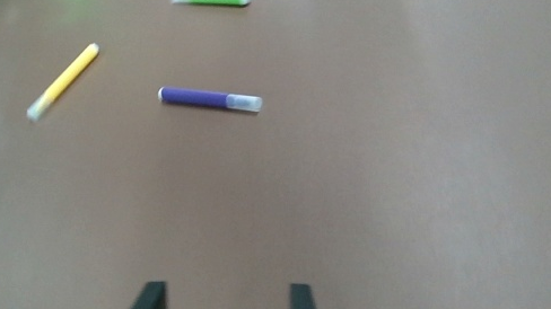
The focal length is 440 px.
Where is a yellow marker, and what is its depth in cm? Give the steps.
Location: (69, 74)
Edges: (28, 118), (97, 45)
Span in the image = sqrt((97 - 28)^2 + (118 - 45)^2) = 100 px
Physical span ≈ 13.6 cm
Distance = focal length * physical span / span in the image = 440 * 13.6 / 100 = 59.8 cm
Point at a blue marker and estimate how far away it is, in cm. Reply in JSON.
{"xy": [180, 96], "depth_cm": 48.9}
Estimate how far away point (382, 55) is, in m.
0.432
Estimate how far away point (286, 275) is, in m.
0.336
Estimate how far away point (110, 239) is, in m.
0.416
